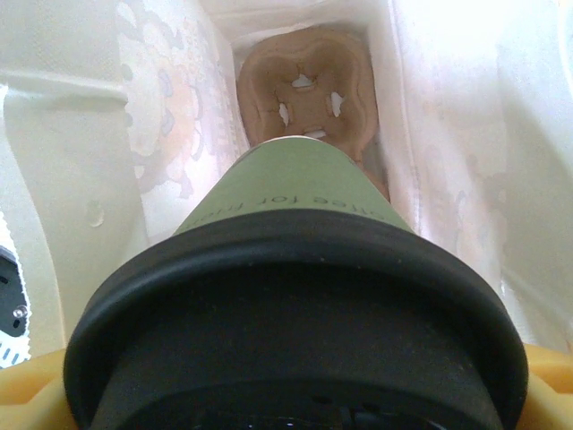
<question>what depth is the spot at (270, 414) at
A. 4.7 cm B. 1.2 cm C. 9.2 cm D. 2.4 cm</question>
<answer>A</answer>
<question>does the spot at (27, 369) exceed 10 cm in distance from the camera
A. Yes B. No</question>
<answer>B</answer>
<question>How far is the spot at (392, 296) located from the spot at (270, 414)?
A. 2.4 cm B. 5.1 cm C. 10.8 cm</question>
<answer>A</answer>
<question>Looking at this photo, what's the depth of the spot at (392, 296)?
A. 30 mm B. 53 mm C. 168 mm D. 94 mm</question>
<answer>B</answer>
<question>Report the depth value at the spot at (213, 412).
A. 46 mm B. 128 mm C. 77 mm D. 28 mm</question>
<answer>A</answer>
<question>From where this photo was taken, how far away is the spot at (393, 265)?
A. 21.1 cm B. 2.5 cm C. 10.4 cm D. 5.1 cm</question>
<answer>D</answer>
